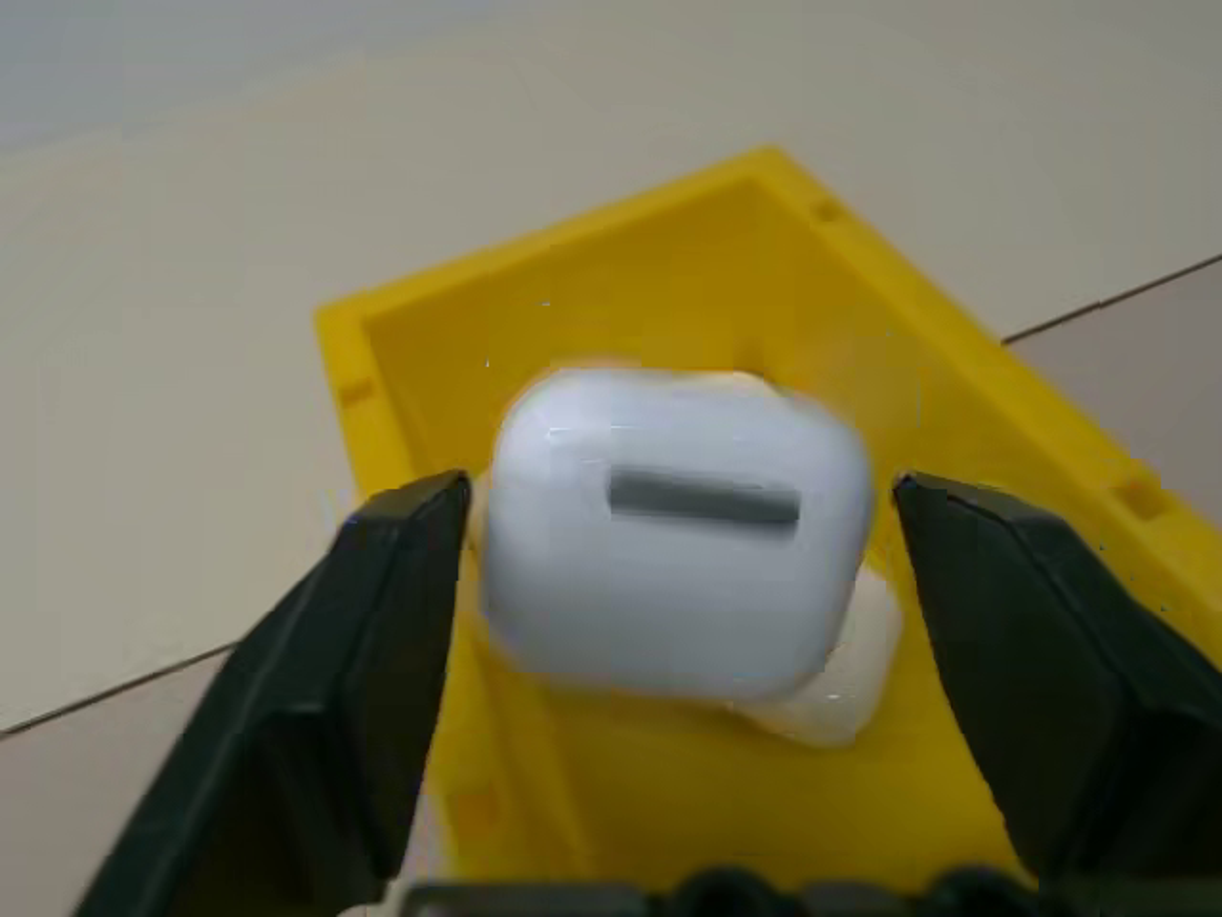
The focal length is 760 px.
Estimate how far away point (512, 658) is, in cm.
9.7
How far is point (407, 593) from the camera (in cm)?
7.5
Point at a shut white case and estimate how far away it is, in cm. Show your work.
Position in the image: (669, 547)
Opposite edges: (488, 518), (862, 550)
Span in the image = √((862 - 488)² + (550 - 518)²) = 375 px
Real span ≈ 4.6 cm
Depth = focal length · real span / span in the image = 760 · 4.6 / 375 = 9.3 cm
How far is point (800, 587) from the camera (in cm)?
9.1
